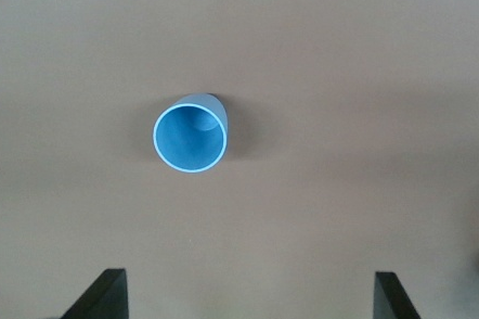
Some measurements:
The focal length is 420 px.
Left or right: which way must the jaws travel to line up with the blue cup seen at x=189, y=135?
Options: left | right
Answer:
left
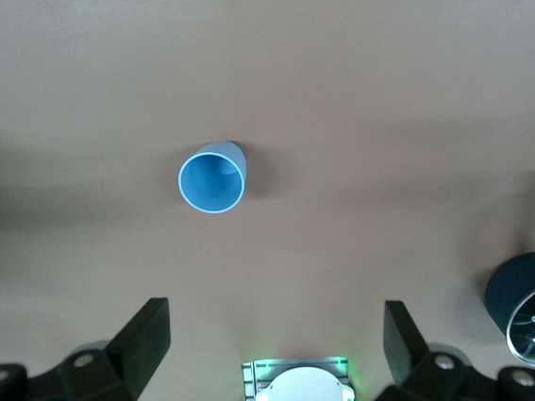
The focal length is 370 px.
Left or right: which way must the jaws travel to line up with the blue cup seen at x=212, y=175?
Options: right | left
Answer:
left
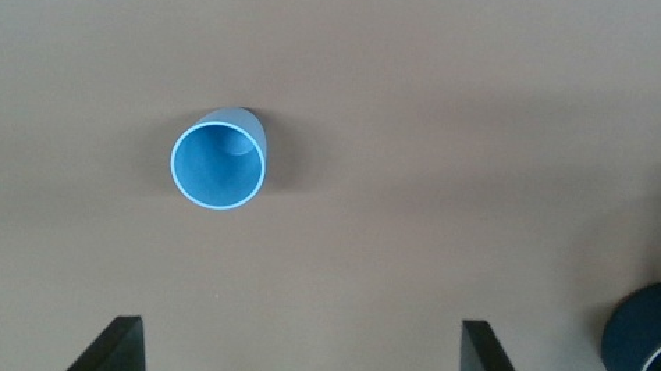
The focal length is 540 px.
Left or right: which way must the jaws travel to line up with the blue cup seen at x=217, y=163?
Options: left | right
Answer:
left
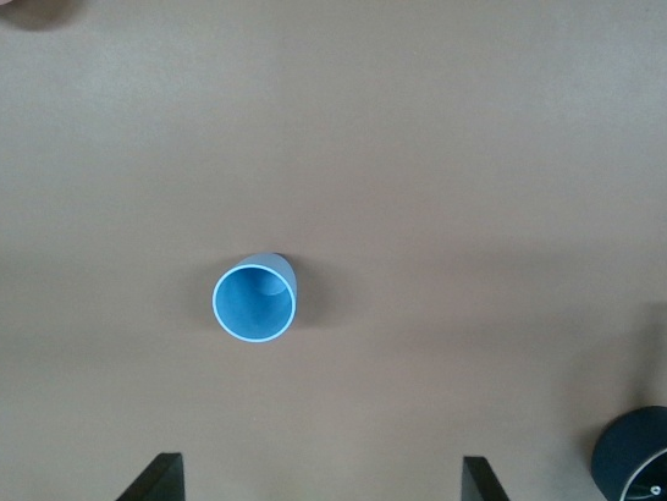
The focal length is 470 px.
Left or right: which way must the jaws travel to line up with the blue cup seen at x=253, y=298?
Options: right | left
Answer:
left
